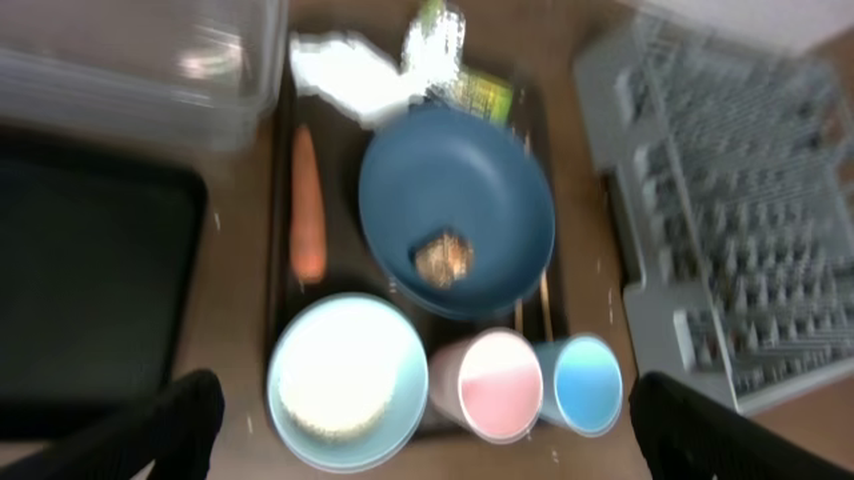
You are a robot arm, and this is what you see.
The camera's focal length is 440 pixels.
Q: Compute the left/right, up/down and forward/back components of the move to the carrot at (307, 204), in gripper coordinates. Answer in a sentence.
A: Using the gripper's own axes, the move from the fingertips to the carrot at (307, 204) is 10.2 cm to the left, 5.9 cm down and 26.5 cm forward.
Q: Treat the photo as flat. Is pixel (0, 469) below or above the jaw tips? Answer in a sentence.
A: In the photo, pixel (0, 469) is below the jaw tips.
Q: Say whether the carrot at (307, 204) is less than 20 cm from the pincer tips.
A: Nope.
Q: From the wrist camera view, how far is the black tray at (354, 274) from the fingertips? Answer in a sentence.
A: The black tray at (354, 274) lies roughly 29.7 cm from the fingertips.
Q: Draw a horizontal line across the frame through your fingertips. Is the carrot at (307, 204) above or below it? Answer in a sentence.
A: The carrot at (307, 204) appears above the fingertips in the frame.
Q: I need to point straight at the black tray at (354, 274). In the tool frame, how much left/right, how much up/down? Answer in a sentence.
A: To line the gripper up with the black tray at (354, 274) in its own frame, it should move 6.7 cm to the left and 12.4 cm down.
